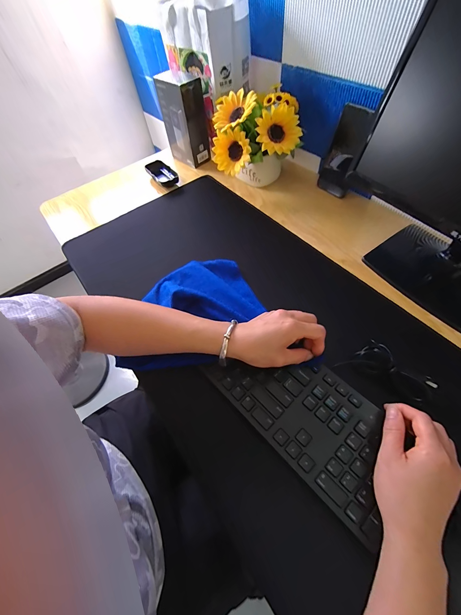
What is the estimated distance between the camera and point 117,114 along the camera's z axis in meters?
1.269

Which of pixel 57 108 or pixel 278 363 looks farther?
pixel 57 108

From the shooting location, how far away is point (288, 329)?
0.326 meters

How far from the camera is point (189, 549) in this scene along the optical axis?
40.2cm

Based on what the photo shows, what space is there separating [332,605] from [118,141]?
5.622ft

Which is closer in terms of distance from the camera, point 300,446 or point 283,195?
point 300,446

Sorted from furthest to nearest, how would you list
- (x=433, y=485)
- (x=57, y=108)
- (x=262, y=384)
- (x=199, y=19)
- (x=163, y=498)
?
1. (x=57, y=108)
2. (x=199, y=19)
3. (x=163, y=498)
4. (x=262, y=384)
5. (x=433, y=485)

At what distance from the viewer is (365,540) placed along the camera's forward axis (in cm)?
26.5

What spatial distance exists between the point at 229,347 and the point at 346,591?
10.34 inches

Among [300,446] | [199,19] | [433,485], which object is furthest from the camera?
[199,19]

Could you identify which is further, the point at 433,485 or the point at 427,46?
the point at 427,46

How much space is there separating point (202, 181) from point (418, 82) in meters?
0.546

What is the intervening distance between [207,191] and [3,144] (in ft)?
3.888

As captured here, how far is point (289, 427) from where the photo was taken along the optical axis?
32.8 centimetres

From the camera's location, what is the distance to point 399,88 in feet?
2.033

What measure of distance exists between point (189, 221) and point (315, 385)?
1.629 feet

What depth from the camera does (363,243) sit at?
1.668 feet

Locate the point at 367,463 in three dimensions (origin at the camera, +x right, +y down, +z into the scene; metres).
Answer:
(0.156, 0.177, 0.296)

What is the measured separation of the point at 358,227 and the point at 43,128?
1.477m

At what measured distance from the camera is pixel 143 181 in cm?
76.9

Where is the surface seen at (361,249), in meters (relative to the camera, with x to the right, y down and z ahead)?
(0.252, -0.111, 0.500)

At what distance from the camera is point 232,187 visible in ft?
2.163

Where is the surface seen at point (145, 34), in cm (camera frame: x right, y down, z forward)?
(-30.1, -96.0, 91.8)
